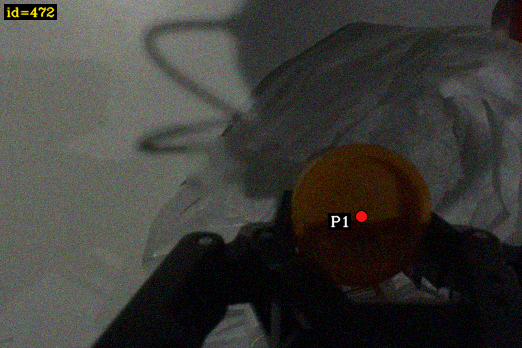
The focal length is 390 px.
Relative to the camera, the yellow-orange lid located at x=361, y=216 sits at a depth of 0.14 m.
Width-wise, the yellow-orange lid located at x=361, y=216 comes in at 0.05 m.
